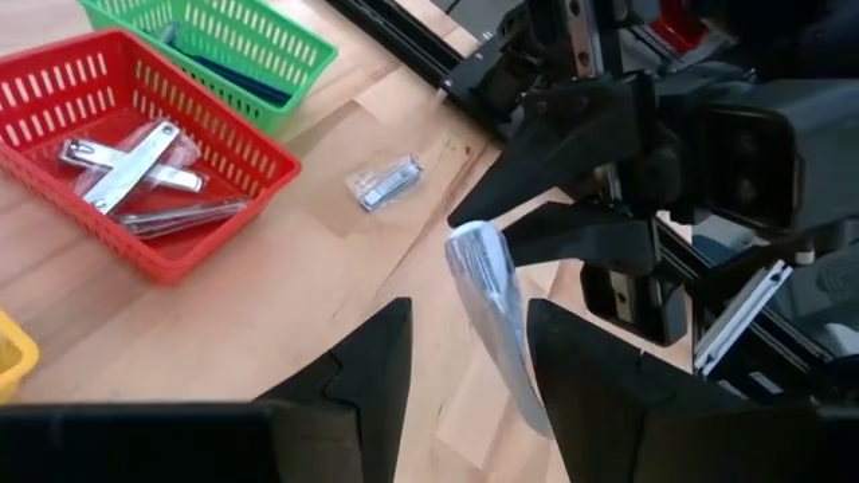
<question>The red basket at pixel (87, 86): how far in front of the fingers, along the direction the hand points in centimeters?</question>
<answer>about 20.2 cm</answer>
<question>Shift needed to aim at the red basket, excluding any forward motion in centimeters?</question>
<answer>left 23.6 cm / up 5.7 cm</answer>
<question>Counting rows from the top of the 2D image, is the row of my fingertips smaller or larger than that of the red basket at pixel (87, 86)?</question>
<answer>larger</answer>
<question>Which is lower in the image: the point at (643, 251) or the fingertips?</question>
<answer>the fingertips</answer>
